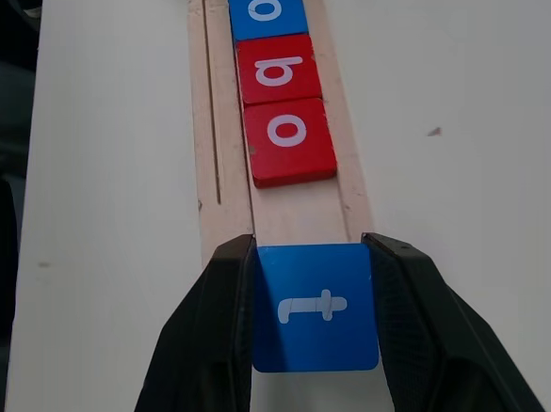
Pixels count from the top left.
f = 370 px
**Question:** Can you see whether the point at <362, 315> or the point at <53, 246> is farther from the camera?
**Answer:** The point at <53, 246>

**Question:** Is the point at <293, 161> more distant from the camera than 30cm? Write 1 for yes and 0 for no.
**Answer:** 0

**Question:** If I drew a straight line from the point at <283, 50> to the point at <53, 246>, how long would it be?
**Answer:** 10.9cm

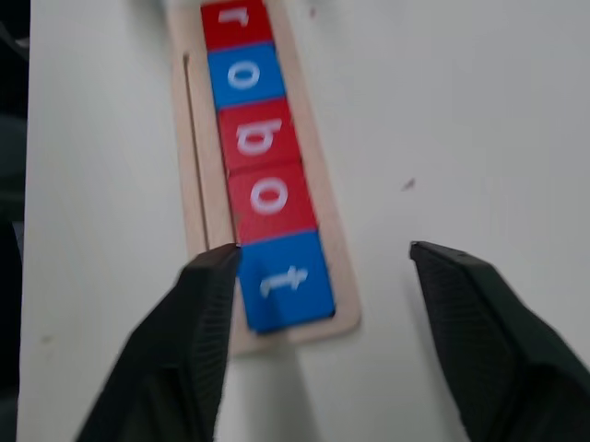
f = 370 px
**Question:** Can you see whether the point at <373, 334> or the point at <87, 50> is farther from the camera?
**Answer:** The point at <87, 50>

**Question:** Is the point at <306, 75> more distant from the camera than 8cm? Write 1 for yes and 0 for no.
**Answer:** 1

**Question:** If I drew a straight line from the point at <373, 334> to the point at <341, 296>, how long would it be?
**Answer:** 1.8cm

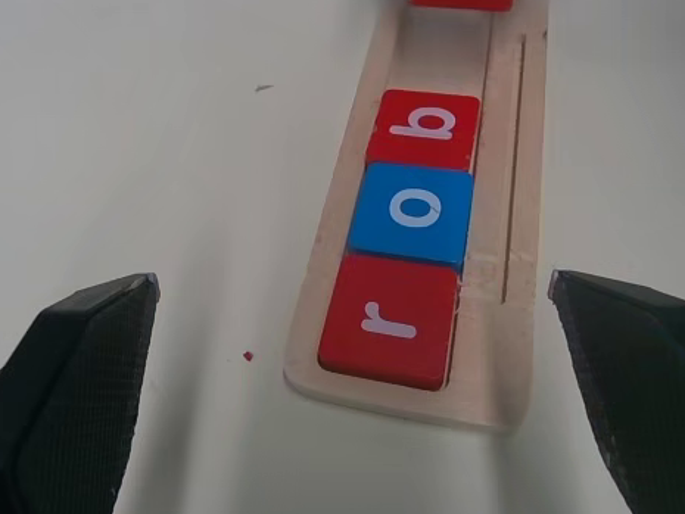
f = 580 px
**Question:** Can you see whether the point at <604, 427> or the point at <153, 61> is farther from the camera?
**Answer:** The point at <153, 61>

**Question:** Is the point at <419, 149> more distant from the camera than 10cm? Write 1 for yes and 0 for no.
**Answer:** 1

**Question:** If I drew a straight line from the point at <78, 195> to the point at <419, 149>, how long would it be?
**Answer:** 10.7cm

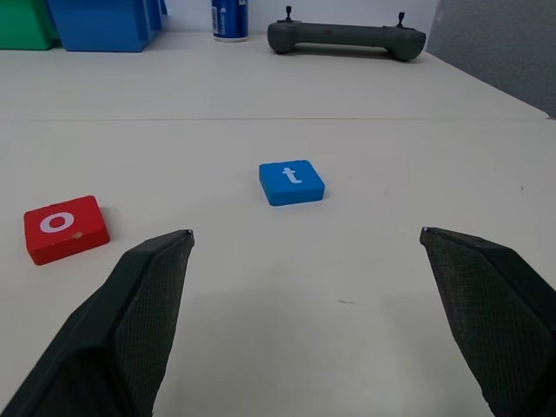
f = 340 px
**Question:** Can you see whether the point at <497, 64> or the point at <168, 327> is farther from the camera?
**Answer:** The point at <497, 64>

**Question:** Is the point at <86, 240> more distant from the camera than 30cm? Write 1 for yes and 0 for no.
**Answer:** 0

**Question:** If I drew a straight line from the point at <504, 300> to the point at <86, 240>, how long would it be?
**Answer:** 16.2cm

